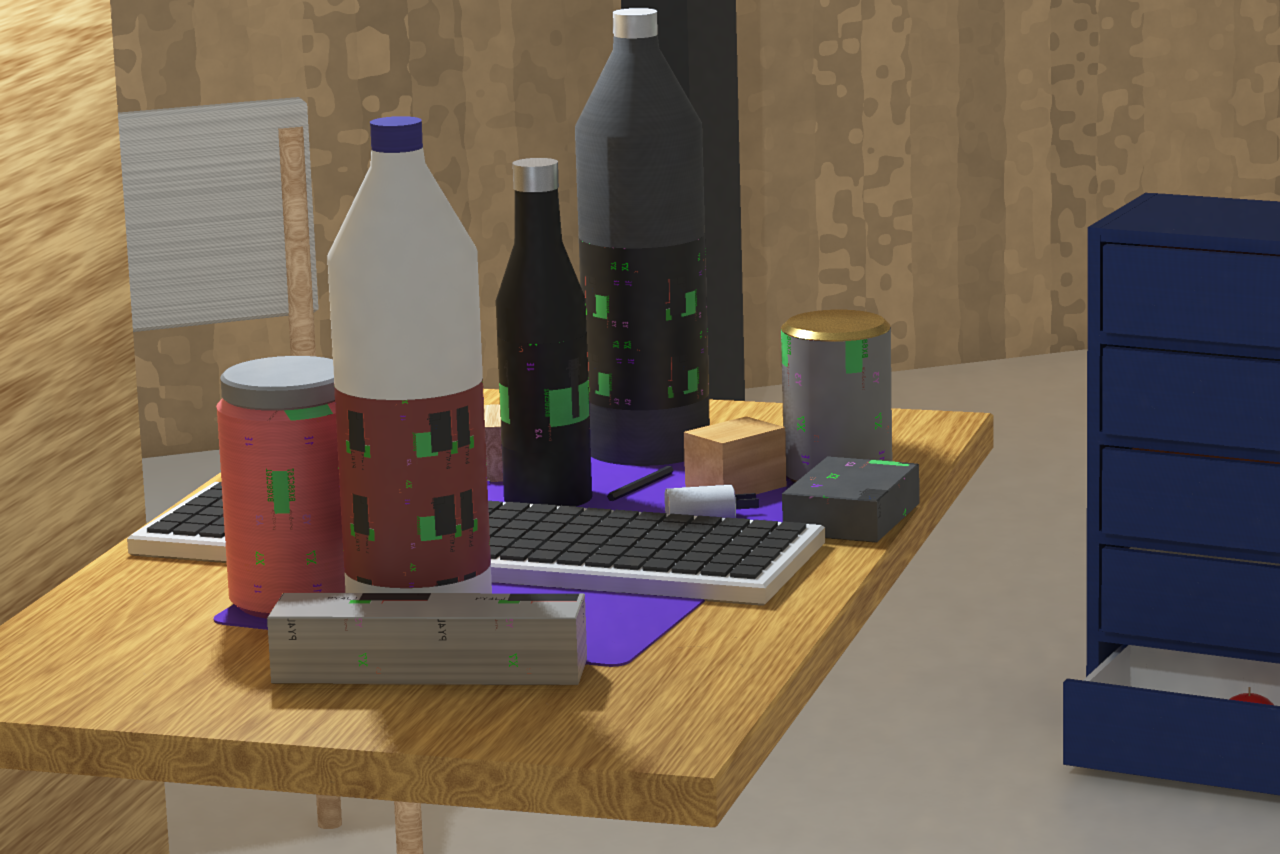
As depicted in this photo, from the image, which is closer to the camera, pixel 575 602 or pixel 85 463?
pixel 575 602

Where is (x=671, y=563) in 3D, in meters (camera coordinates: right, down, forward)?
(0.020, 0.085, 2.224)

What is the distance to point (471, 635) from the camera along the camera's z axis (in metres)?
2.054

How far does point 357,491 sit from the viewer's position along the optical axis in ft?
6.917

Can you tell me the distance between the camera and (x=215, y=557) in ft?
7.575

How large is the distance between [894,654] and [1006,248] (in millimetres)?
1567

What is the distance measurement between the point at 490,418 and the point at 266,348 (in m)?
3.277

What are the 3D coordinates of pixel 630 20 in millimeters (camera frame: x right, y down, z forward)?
(-6, -277, 2439)

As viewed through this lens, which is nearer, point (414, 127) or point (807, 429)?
point (414, 127)

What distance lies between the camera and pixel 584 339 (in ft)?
7.826

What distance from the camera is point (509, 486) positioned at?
7.891ft

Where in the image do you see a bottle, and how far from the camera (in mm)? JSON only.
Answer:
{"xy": [642, 253], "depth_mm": 2452}

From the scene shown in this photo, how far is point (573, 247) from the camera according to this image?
583.8 cm

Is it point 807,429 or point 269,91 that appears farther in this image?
point 269,91

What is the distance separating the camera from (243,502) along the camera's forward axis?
217.1cm

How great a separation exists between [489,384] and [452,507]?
3.748 m

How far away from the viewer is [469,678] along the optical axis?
6.764ft

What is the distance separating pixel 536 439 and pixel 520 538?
4.33 inches
